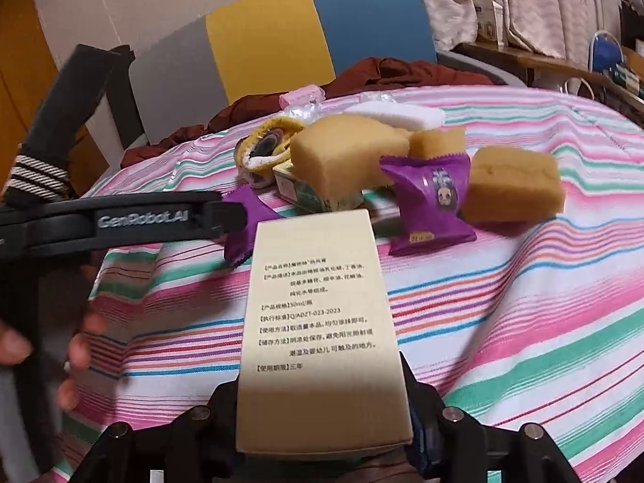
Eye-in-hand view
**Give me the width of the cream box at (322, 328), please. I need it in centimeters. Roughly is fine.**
5 cm

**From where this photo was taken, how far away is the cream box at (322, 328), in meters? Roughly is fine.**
0.09 m

